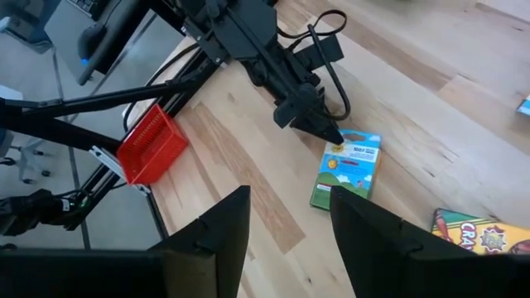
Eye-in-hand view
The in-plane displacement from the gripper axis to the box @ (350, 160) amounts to 0.105 m right and 0.085 m down.
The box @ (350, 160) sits 0.277 m from the gripper's fingertips.
